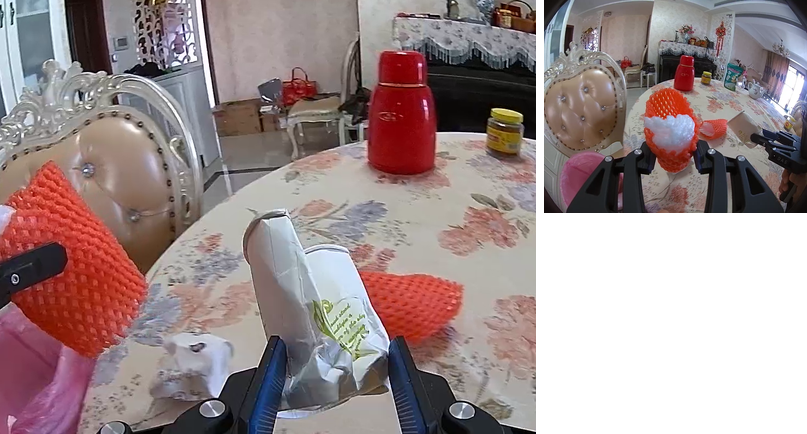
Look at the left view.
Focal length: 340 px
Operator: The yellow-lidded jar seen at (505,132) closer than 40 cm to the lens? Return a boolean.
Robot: false
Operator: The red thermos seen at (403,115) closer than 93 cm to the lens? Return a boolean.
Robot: true
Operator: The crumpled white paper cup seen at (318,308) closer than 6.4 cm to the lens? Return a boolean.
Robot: false
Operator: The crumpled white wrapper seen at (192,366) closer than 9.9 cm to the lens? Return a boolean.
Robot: false
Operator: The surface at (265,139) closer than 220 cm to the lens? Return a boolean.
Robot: false
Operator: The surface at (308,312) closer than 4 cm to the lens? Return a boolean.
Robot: false
